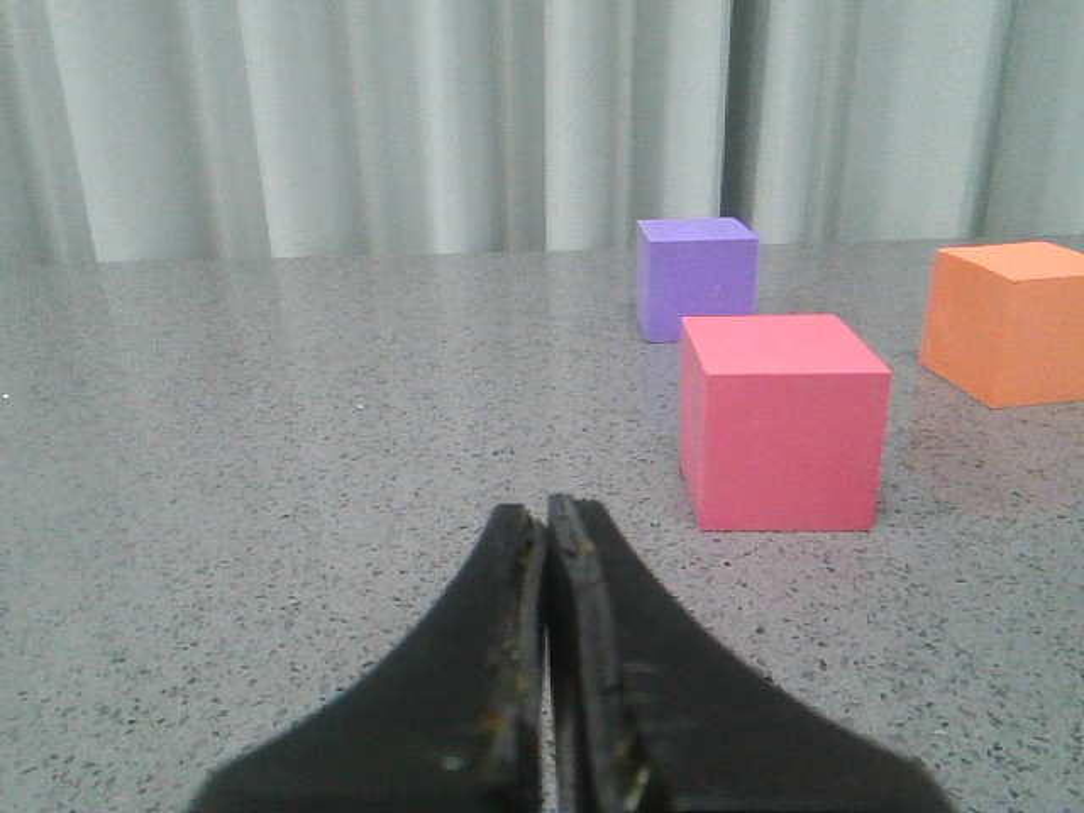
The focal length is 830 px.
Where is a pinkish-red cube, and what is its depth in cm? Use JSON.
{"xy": [785, 393], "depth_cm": 27.6}
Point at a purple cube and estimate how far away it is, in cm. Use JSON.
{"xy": [695, 263], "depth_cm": 46.4}
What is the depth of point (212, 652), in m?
0.243
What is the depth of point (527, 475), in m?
0.338
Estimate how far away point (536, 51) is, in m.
0.667
